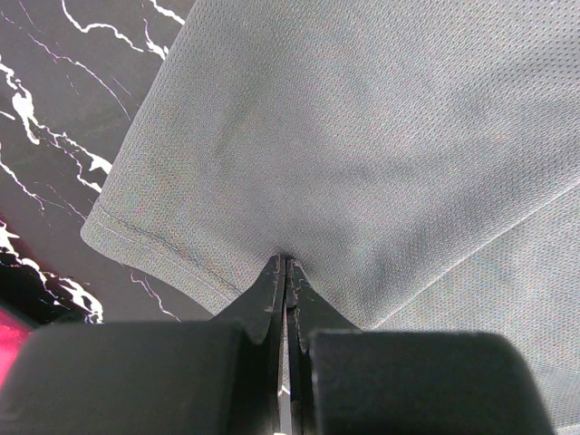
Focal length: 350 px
Along the viewing direction, how far away is pixel (83, 201) (centimetres)?
16.0
I'd like to know the distance between pixel (24, 307) and pixel (327, 287). Use centimetres.
19.2
Quick one: pixel (380, 328) or pixel (133, 80), which is farther out from the camera?
pixel (380, 328)
I wonder if pixel (73, 355) is further away from the camera than pixel (327, 287).
No
